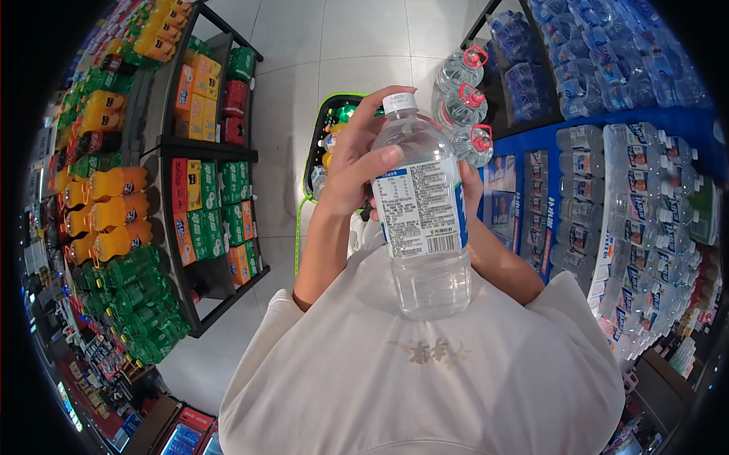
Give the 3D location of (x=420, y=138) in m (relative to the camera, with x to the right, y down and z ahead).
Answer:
(0.035, -0.091, 0.186)

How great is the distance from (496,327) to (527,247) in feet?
2.88

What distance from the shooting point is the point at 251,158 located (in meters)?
1.28

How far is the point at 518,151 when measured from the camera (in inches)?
33.63

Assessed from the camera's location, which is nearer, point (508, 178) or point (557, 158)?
point (557, 158)

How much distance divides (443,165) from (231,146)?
1382 mm

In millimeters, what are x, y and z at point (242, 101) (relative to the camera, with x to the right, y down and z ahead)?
(-832, -867, 1055)

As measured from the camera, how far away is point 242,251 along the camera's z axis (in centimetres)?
120.0

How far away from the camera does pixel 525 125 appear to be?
2.496 ft

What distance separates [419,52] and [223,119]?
1.26 meters

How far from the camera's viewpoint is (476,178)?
0.20 m

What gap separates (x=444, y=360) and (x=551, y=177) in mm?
777

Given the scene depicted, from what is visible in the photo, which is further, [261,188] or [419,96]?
[261,188]

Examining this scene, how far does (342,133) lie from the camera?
7.76 inches

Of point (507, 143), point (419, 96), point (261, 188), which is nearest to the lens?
point (507, 143)

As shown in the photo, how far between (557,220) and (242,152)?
1.62 metres

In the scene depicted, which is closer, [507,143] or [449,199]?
[449,199]

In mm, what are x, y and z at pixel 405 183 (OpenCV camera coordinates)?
(21, -47, 181)

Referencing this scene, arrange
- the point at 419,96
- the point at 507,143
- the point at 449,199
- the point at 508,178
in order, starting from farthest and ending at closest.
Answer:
the point at 419,96
the point at 508,178
the point at 507,143
the point at 449,199

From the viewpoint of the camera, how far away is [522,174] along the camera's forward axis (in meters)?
0.84

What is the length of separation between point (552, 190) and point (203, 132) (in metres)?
1.45

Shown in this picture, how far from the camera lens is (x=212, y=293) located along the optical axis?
1043mm

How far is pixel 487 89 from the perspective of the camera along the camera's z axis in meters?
1.08
